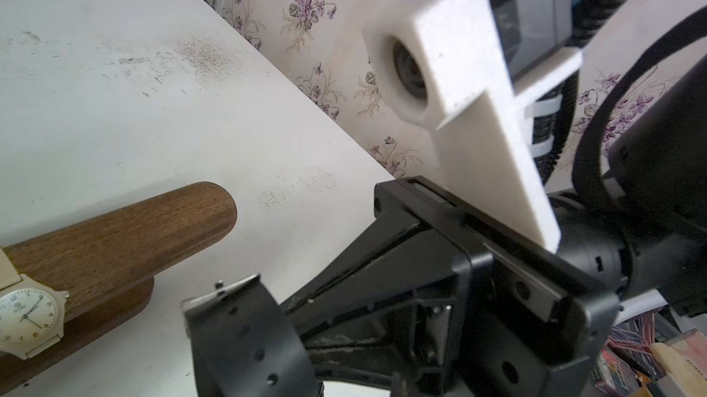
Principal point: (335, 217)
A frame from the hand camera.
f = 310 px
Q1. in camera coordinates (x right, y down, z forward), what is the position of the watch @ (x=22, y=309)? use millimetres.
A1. (-160, 45, 159)

